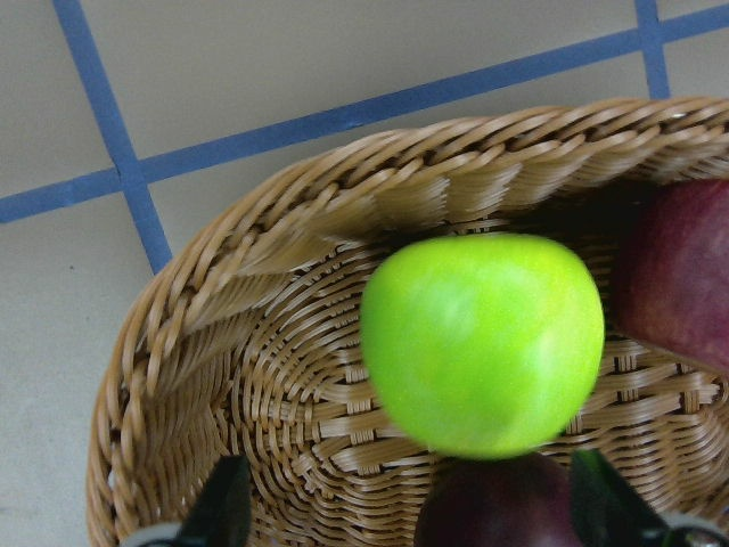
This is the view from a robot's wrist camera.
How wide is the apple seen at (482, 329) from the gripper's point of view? 8.5 centimeters
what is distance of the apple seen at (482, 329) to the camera 17.2 centimeters
